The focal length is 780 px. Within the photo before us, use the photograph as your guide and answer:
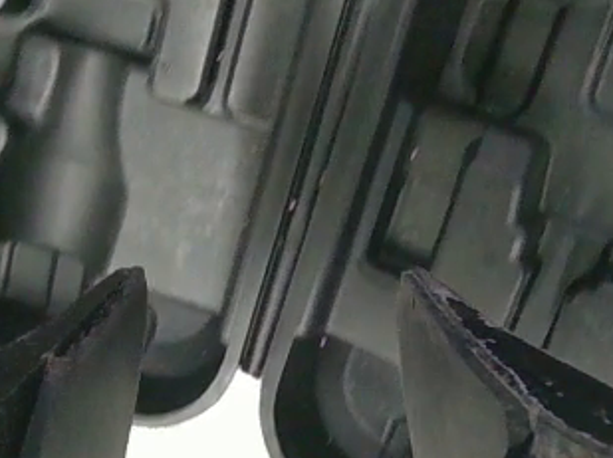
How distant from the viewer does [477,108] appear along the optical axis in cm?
18.1

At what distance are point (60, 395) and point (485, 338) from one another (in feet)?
0.18

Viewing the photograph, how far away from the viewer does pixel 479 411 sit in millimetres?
91

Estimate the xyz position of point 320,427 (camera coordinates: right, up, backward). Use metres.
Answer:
(0.003, -0.051, -0.203)

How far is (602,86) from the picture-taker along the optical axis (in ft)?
0.55

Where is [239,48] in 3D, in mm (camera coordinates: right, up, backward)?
(-16, 43, -181)

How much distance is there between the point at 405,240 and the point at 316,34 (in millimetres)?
53

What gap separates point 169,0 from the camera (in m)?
0.18

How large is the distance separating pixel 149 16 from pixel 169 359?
3.62 inches

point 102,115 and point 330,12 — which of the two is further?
point 102,115

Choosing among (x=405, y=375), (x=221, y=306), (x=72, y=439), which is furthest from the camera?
(x=221, y=306)

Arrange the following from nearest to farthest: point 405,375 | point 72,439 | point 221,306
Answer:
1. point 72,439
2. point 405,375
3. point 221,306

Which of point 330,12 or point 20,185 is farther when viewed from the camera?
point 20,185

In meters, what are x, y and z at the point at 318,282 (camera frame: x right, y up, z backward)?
(0.003, -0.013, -0.191)

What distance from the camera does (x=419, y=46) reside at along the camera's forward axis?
17.3 cm

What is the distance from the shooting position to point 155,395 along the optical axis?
0.699ft

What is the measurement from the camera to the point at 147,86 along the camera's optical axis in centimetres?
19.0

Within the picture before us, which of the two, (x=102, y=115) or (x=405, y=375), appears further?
(x=102, y=115)

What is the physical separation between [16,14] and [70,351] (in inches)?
5.25

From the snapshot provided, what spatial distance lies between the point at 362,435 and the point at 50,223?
0.333 feet

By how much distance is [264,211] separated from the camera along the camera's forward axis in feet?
0.62

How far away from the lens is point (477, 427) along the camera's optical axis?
0.09m

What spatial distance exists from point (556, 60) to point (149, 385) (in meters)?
0.14
